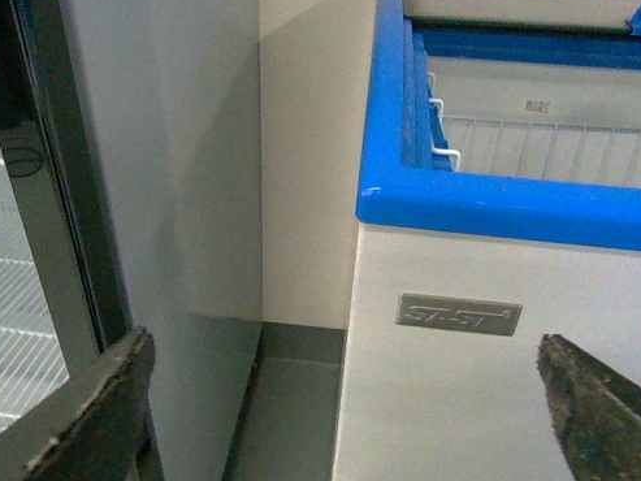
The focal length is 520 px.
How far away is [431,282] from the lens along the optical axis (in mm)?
295

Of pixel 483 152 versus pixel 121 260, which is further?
pixel 483 152

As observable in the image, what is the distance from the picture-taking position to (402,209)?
0.885 ft

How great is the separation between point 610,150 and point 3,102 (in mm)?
764

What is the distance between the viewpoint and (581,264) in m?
0.281

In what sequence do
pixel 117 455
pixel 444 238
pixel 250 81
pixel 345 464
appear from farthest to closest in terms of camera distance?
pixel 250 81, pixel 345 464, pixel 444 238, pixel 117 455

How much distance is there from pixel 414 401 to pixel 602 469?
10.71 inches

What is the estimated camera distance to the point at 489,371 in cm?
32.8

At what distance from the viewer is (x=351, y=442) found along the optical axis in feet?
1.207

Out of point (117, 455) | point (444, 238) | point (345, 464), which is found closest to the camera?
point (117, 455)

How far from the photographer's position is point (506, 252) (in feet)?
0.922

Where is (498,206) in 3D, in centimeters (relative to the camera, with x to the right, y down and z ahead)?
(9.0, -1.7, 26.5)

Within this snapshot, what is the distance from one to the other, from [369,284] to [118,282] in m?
0.209

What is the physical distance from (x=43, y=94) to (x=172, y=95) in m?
0.182

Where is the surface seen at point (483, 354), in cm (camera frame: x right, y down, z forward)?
(9.9, 7.0, 32.1)

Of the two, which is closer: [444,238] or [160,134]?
[444,238]

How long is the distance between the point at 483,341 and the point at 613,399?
0.796 feet

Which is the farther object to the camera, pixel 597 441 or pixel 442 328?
pixel 442 328

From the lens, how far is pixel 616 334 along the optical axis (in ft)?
1.001

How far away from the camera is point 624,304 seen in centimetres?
29.3

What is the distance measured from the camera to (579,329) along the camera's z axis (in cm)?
30.5

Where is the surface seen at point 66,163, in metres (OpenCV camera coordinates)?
(-0.159, -0.048, 0.317)

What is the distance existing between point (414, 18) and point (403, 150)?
26.1 centimetres
